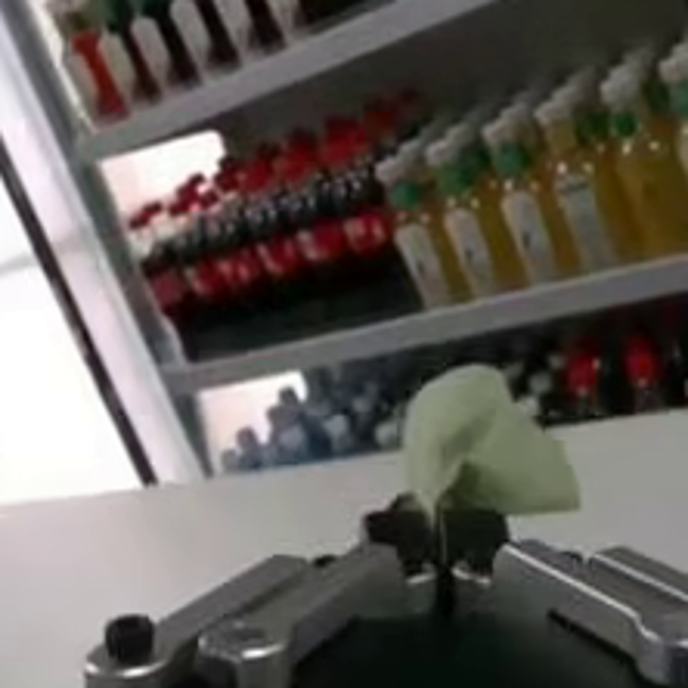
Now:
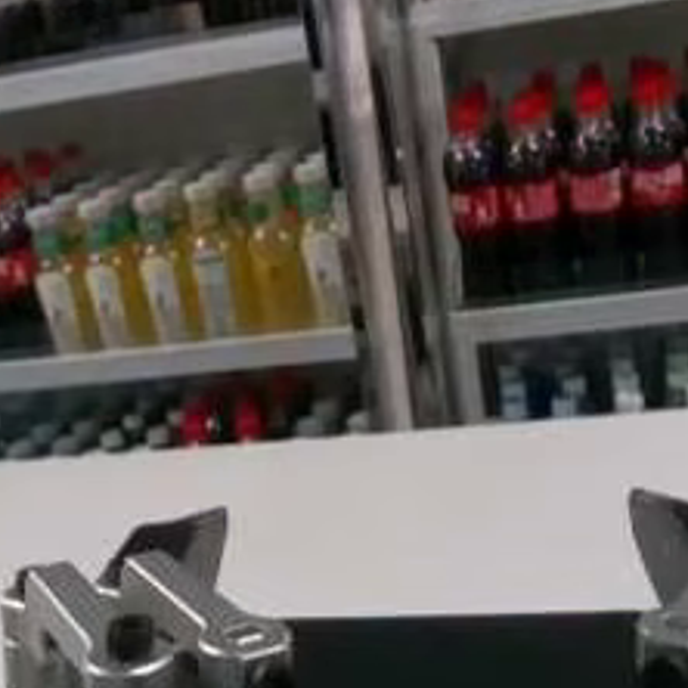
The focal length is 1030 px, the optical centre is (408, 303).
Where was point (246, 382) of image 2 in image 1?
[633, 315]
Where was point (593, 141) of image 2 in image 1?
out of view
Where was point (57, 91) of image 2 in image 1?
[387, 31]
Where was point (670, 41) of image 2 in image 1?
out of view
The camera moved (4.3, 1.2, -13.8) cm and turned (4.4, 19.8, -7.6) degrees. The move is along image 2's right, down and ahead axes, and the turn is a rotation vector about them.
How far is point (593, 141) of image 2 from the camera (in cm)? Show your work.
Match in image 1: out of view, so can't triangulate
Estimated depth ≈ 116.3 cm
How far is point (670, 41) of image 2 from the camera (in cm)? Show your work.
Match in image 1: out of view, so can't triangulate
Estimated depth ≈ 141.2 cm
